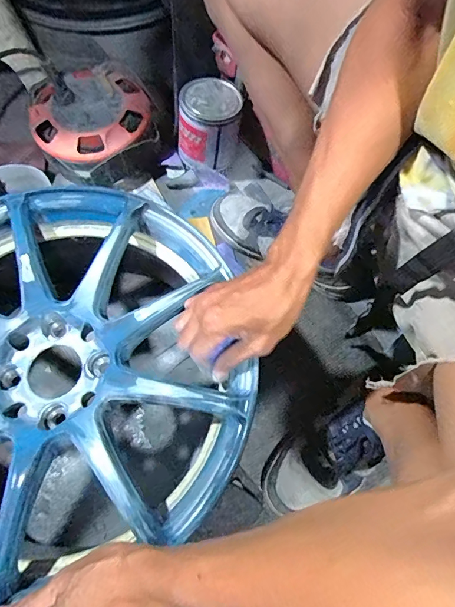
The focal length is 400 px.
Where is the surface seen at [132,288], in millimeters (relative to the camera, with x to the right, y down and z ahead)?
(-154, -25, 659)

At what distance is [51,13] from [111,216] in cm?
59.2

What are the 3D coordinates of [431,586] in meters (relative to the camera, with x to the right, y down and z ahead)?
(0.076, 0.105, 0.150)

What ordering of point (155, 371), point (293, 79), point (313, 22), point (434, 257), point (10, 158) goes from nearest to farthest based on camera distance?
point (434, 257)
point (313, 22)
point (293, 79)
point (155, 371)
point (10, 158)

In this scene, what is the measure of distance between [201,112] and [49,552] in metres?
0.641

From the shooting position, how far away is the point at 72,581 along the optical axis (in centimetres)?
31.1

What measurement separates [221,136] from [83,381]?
45.0 centimetres

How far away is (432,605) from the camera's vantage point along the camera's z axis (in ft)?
0.480

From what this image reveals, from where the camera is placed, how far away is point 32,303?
1.449ft

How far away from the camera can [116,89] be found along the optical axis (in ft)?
2.246

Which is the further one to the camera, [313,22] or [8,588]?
[313,22]

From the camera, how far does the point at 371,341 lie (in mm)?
624

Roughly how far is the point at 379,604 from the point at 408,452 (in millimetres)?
232

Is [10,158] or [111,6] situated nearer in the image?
[10,158]

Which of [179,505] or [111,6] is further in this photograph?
[111,6]

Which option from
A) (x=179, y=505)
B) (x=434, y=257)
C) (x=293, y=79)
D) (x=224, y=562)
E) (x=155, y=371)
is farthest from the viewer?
(x=155, y=371)

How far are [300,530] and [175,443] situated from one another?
37.3 cm

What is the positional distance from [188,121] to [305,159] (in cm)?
23.6

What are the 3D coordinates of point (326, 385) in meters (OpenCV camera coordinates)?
(0.148, 0.122, 0.605)

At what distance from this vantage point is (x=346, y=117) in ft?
1.102

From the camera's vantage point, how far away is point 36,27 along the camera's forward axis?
0.805 meters

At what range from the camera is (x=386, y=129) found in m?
0.331

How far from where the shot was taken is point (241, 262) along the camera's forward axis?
26.81 inches
